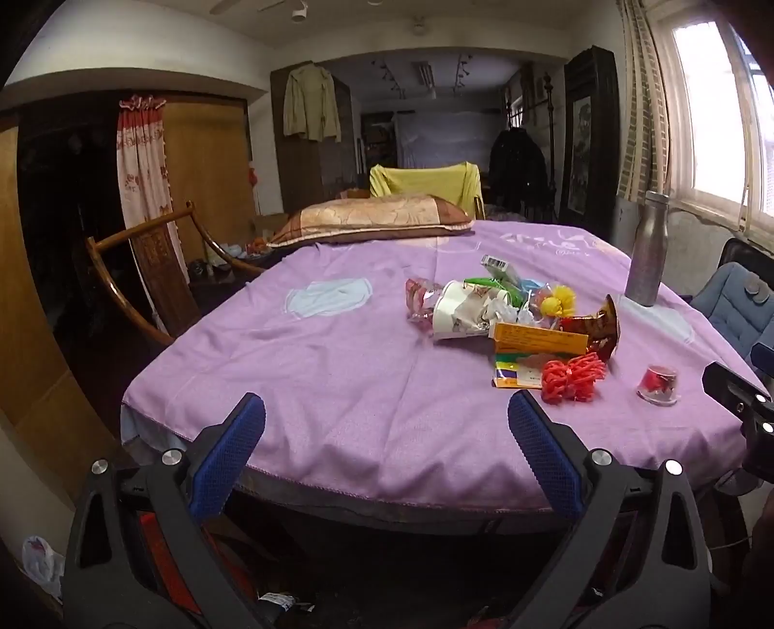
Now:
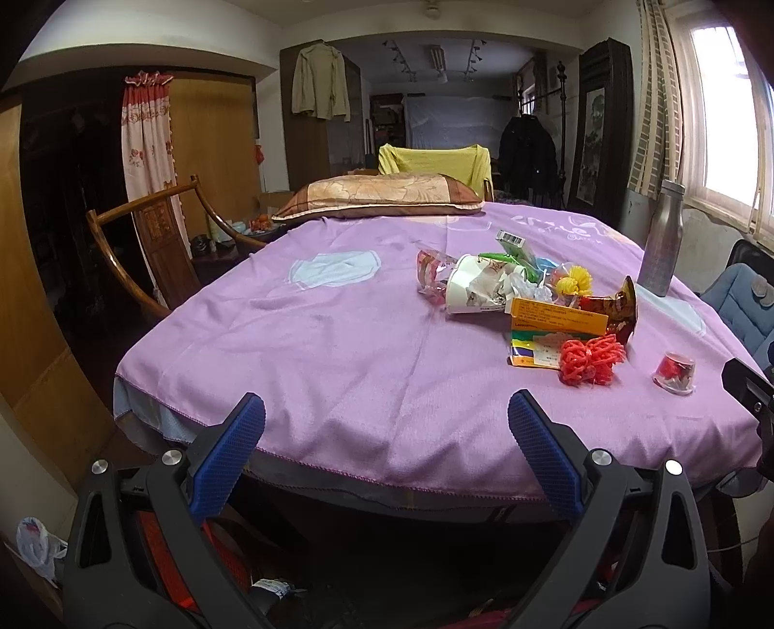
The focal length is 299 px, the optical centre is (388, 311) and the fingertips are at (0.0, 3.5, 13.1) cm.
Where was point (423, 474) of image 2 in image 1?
[412, 491]
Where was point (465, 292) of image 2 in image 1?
[450, 318]
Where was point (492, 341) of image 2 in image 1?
[477, 364]
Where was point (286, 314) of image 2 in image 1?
[283, 344]
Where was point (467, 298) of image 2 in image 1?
[452, 324]
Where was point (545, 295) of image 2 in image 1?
[527, 318]
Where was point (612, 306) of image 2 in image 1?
[593, 325]
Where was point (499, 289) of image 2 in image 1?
[483, 314]
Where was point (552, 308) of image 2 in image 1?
[534, 331]
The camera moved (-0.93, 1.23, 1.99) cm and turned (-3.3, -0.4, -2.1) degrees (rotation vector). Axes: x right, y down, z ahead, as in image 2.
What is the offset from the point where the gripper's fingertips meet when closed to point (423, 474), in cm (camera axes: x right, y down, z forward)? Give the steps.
Same point in image 1: (412, 491)
Lens distortion: too large to triangulate
Depth ≈ 17.8 cm
Right of the camera ≈ 2.3 cm
Down from the camera ≈ 11.0 cm
Offset = (right, down, depth) − fingertips = (2.3, 11.0, 17.8) − (0.0, 3.5, 13.1) = (2.3, 7.5, 4.7) cm
Between the fingers? no
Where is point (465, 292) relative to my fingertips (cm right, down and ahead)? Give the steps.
Same point in image 1: (450, 318)
Lens distortion: small
Without the rotation = (450, 318) rotated by (3.3, 0.4, 2.1) degrees = (452, 303)
Parallax in x = 452 − 465 = -13 px
Pixels from centre = 452 − 388 = 64 px
Depth = (focal length × move right − pixels from centre × move ahead) ÷ parallax = (299 × (-0.93) − 64 × 1.99) ÷ (-13) = (-278.07 − 127.36) ÷ (-13) = -405.43 ÷ (-13) = 31.2 cm
Right of the camera ≈ 8.2 cm
Down from the camera ≈ -2.1 cm
Offset = (right, down, depth) − fingertips = (8.2, -2.1, 31.2) − (0.0, 3.5, 13.1) = (8.2, -5.6, 18.1) cm
Between the fingers? no
